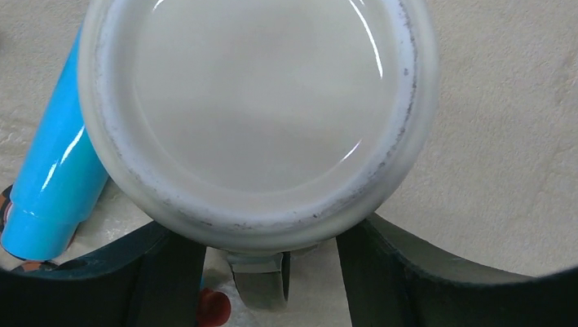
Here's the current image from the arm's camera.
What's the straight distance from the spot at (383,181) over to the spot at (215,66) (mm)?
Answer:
44
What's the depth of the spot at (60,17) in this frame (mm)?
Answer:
154
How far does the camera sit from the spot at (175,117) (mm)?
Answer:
77
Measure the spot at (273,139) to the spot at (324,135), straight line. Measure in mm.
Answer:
11
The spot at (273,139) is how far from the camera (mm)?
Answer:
78
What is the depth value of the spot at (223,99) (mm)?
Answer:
78
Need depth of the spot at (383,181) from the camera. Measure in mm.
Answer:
76
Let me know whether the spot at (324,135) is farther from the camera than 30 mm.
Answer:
yes
